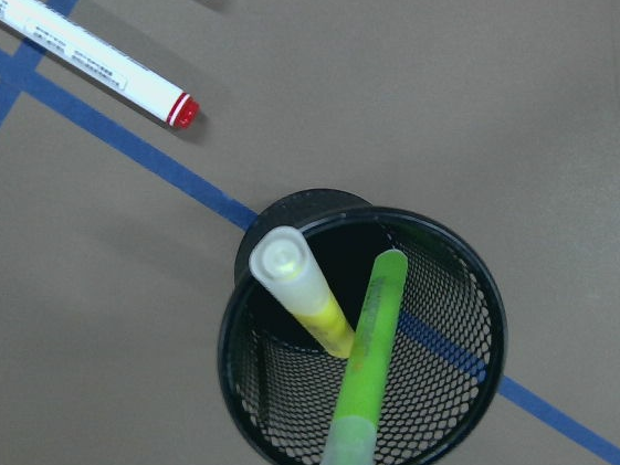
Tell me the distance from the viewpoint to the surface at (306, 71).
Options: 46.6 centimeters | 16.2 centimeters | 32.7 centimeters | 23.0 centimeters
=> 23.0 centimeters
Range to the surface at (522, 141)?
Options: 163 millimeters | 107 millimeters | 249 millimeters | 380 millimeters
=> 249 millimeters
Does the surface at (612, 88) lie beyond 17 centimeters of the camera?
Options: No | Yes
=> Yes
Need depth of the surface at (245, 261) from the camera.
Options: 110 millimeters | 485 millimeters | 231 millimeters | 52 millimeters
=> 231 millimeters
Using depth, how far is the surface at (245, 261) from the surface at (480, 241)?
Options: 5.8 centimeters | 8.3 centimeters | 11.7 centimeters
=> 11.7 centimeters
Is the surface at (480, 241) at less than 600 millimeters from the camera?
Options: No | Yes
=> Yes
